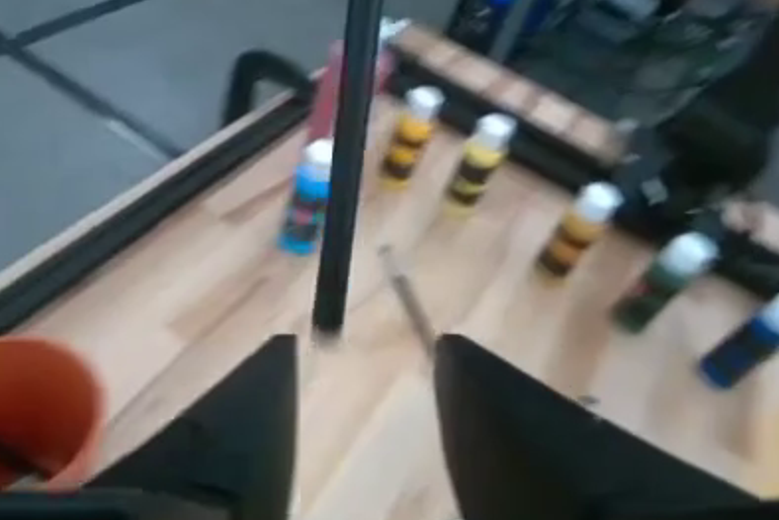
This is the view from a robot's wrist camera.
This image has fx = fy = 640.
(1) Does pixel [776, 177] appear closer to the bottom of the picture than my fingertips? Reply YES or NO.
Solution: NO
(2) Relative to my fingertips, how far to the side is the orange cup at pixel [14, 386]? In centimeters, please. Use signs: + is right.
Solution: -16.2
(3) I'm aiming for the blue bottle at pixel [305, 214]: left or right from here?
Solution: left
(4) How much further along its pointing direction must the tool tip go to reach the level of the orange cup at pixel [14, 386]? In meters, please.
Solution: 0.176
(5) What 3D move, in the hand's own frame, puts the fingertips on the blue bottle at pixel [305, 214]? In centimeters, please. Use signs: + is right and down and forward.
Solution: [-2.3, 9.7, 38.9]
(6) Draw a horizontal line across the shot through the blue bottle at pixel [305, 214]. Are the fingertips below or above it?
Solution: below
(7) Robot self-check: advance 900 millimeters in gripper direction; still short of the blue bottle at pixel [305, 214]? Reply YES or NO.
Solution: NO
